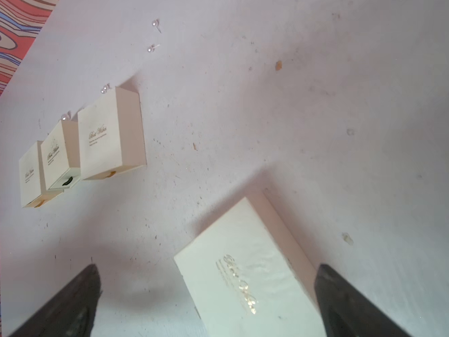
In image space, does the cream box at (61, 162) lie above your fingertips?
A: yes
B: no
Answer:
A
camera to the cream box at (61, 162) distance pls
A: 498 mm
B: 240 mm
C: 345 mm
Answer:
C
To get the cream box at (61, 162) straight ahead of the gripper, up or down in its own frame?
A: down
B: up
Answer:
A
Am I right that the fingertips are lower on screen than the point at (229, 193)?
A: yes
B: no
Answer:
A
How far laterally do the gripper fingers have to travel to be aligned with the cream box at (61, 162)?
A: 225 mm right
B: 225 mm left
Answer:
B
